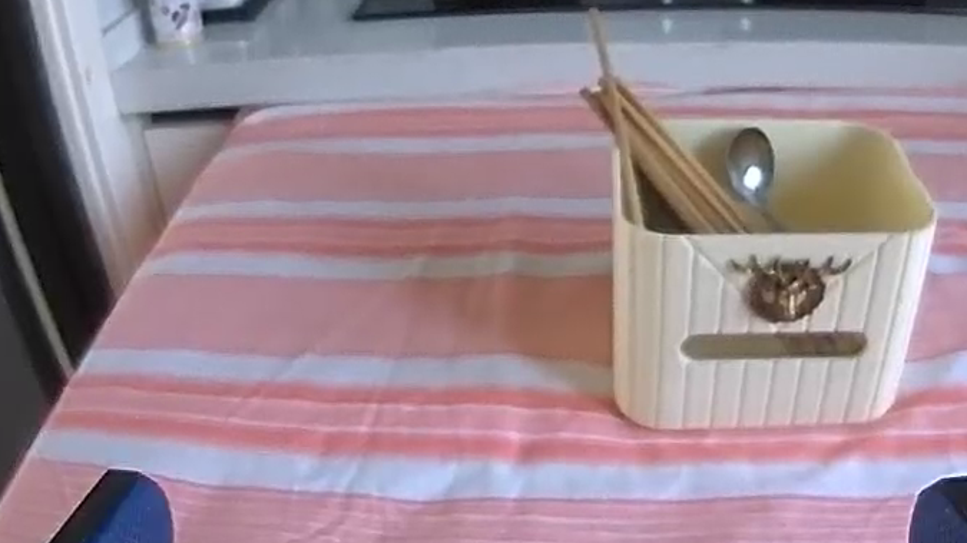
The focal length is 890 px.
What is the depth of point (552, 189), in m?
0.690
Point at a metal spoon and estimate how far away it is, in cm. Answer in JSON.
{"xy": [745, 156], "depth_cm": 50.2}
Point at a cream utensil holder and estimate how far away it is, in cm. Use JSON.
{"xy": [794, 324], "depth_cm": 42.5}
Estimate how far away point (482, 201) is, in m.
0.679
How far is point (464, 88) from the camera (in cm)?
83.8
